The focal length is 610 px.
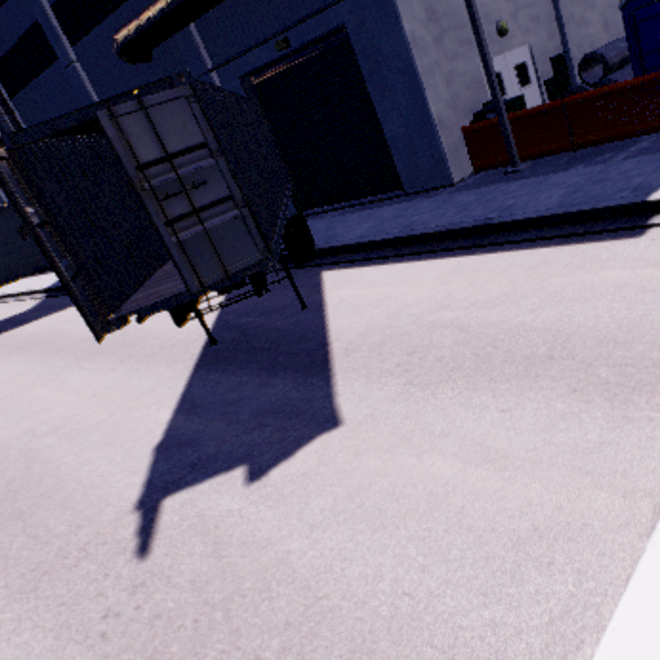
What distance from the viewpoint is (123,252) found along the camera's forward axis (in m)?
9.53

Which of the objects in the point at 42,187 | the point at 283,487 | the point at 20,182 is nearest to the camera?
the point at 283,487

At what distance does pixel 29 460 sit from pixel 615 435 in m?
8.13

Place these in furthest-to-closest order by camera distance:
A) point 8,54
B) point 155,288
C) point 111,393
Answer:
point 8,54
point 111,393
point 155,288

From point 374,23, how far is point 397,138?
9.26ft

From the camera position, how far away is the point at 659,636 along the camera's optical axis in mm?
2832

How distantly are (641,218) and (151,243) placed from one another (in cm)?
789

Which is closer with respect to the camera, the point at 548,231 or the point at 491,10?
the point at 548,231

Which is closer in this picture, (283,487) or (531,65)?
(283,487)

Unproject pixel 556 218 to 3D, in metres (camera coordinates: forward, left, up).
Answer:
(9.37, -3.66, 1.80)

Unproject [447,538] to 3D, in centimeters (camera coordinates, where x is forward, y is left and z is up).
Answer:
(418, -84, -147)

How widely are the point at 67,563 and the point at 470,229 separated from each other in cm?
780

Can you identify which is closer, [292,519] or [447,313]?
[292,519]

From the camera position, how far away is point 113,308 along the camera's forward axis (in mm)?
8462

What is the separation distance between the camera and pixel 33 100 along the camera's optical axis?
3059 centimetres

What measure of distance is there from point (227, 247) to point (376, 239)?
5450 mm

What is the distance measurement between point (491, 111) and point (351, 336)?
9.35m

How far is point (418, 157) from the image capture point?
53.0 feet

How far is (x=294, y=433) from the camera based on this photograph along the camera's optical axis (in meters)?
6.70

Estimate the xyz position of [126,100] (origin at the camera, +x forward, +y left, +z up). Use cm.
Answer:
(739, 217, 255)

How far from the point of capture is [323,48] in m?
17.4

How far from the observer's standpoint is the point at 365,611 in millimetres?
3926

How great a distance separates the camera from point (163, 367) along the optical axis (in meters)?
11.2
